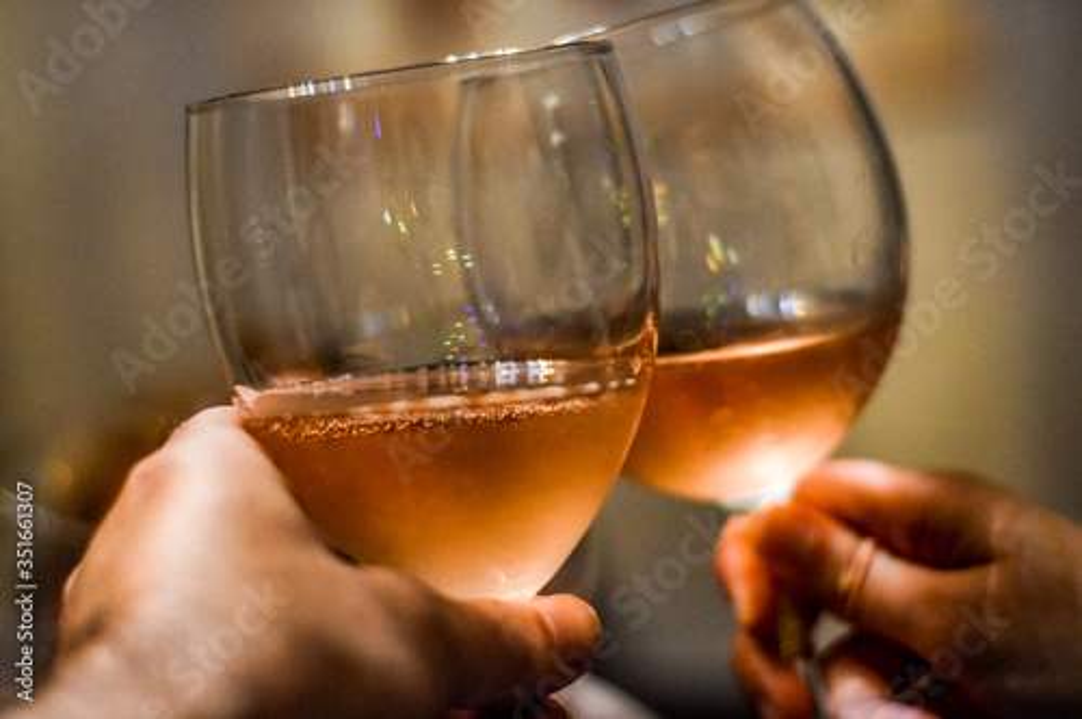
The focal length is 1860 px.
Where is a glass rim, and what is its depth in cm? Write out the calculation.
Position in the image: (405, 72)
Edge pixels: (185, 107), (609, 42)
Span in pixels = √((609 - 185)² + (107 - 42)²) = 429 px
Physical span ≈ 7.1 cm
Depth = focal length · physical span / span in pixels = 1860 · 7.1 / 429 = 30.8 cm
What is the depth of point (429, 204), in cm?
29.8
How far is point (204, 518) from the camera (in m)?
0.298
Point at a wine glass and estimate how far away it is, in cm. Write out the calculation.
Position in the image: (436, 304)
Edge pixels: (388, 74), (496, 594)
Span in pixels = √((496 - 388)² + (594 - 74)²) = 531 px
Physical span ≈ 8.7 cm
Depth = focal length · physical span / span in pixels = 1860 · 8.7 / 531 = 30.5 cm
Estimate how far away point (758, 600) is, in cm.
43.4
